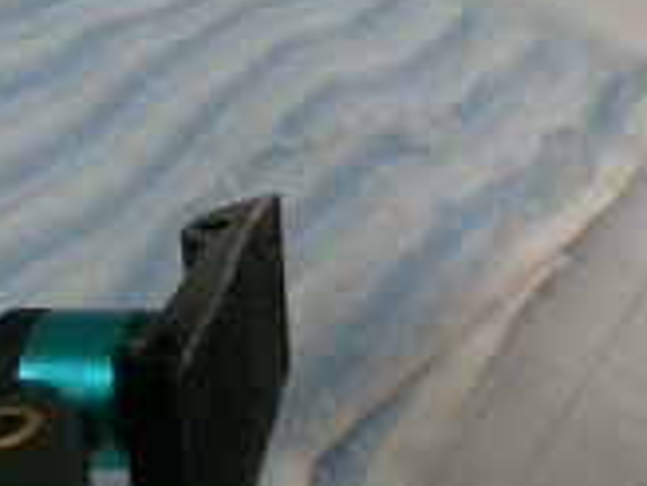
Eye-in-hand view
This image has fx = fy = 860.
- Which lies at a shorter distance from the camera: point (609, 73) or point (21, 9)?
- Point (609, 73)
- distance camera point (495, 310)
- 5.3 inches
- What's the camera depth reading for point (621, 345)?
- 5.3 inches
